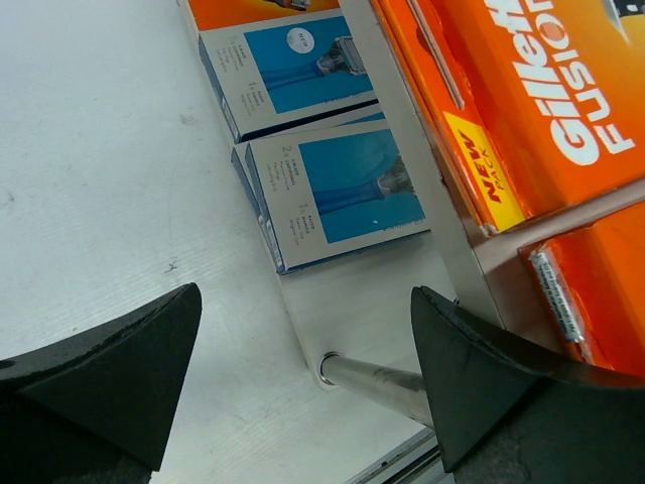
Centering the tool tip on the orange pack near (588, 269) calls for a sideways translation of 6.9 cm to the right.
